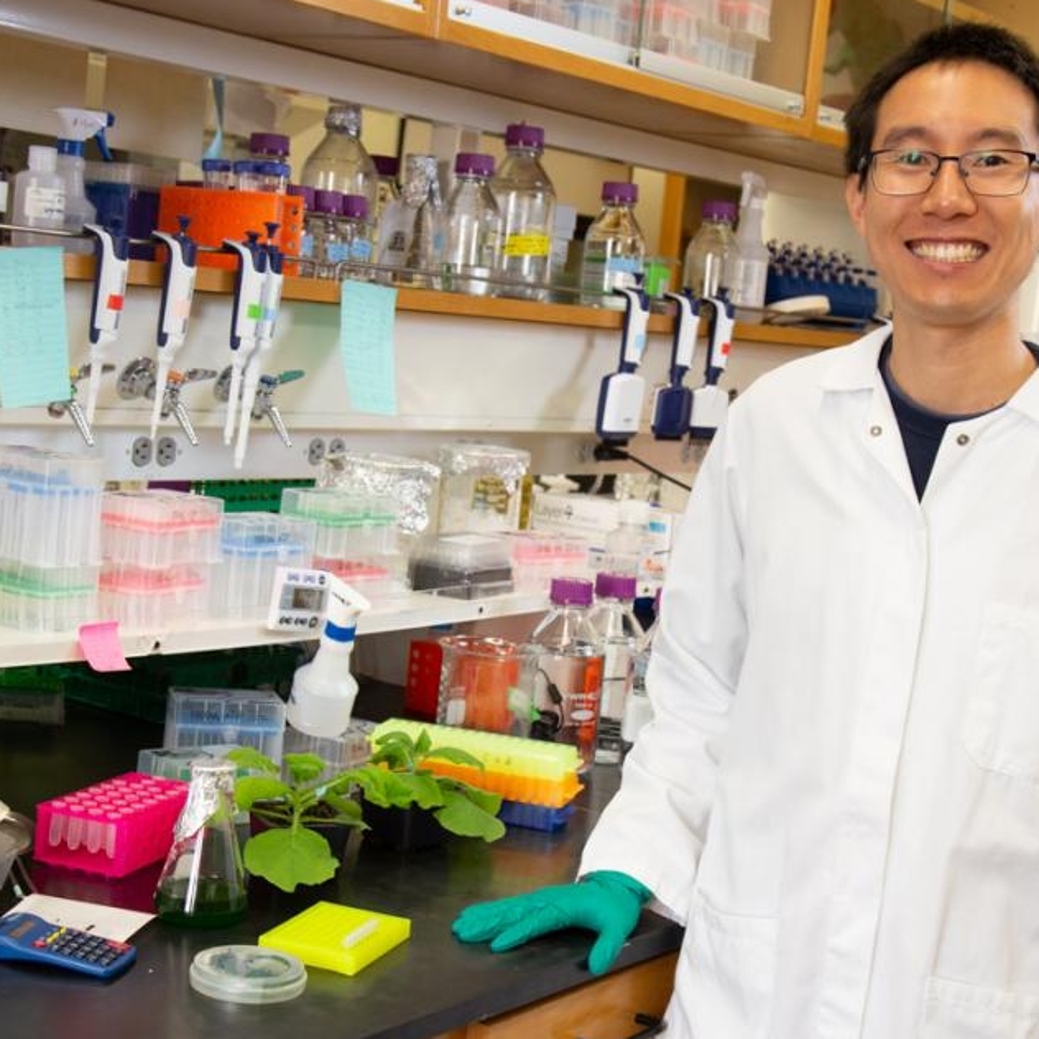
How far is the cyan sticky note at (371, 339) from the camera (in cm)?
237.9
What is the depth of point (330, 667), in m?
1.99
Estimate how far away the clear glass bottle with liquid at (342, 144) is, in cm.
253.5
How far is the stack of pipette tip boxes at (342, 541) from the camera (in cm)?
224.4
